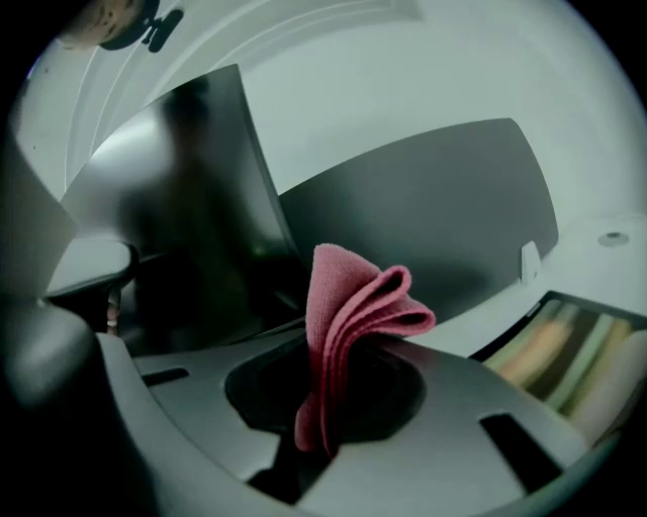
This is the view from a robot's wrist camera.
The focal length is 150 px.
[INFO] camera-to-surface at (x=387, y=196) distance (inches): 6.8
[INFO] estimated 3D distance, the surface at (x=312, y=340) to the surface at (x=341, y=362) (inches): 0.8
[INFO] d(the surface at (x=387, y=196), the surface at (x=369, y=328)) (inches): 6.1
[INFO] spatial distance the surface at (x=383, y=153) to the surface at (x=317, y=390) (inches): 9.6
